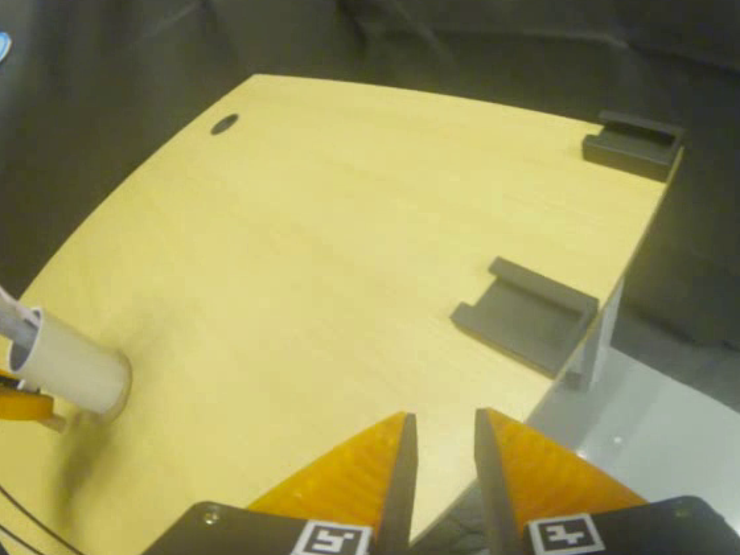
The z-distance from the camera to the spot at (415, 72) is 27 inches.
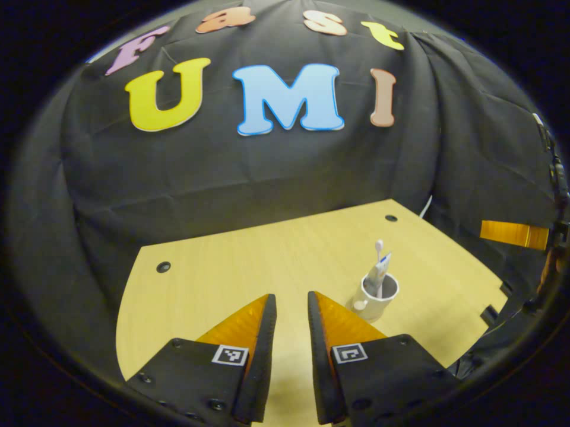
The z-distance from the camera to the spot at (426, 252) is 19 inches.
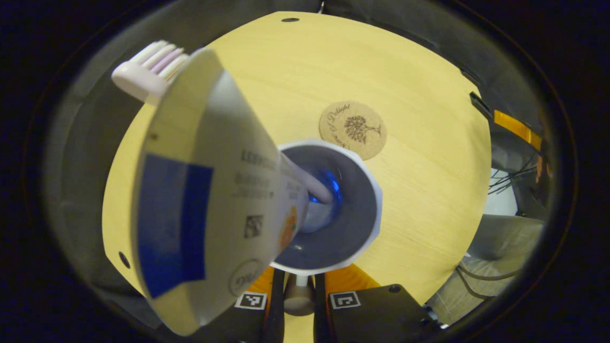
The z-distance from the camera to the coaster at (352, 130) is 10 inches.
